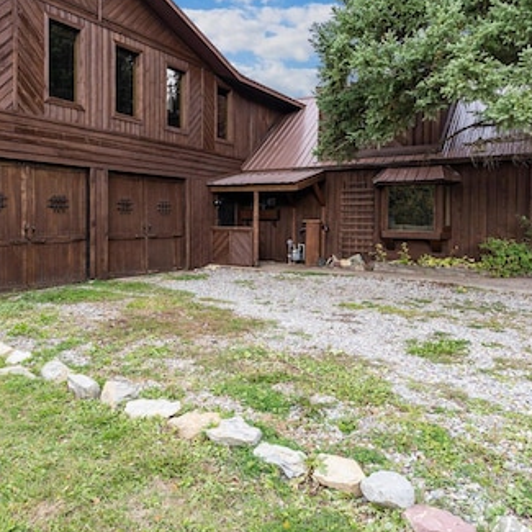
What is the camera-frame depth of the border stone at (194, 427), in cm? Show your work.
Edge pixels: (174, 431), (219, 414)
Physical size across the view ≈ 29.1 cm
Size in pixels = √((219 − 174)² + (431 − 414)²) = 48 px
Focal length ≈ 450 px
Depth = focal length × physical size ÷ size in pixels = 450 × 29.1 ÷ 48 = 272.8 cm
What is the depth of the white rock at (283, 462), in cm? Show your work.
Edge pixels: (259, 443), (306, 472)
Physical size across the view ≈ 28.6 cm
Size in pixels = √((306 − 259)² + (472 − 443)²) = 55 px
Depth = focal length × physical size ÷ size in pixels = 450 × 28.6 ÷ 55 = 234.0 cm
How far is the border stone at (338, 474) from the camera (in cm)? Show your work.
Edge pixels: (313, 466), (363, 479)
Physical size across the view ≈ 25.2 cm
Size in pixels = √((363 − 313)² + (479 − 466)²) = 52 px
Depth = focal length × physical size ÷ size in pixels = 450 × 25.2 ÷ 52 = 218.1 cm
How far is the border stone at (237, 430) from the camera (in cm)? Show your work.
Edge pixels: (205, 432), (262, 433)
Physical size across the view ≈ 32.0 cm
Size in pixels = √((262 − 205)² + (433 − 432)²) = 57 px
Depth = focal length × physical size ÷ size in pixels = 450 × 32.0 ÷ 57 = 252.6 cm
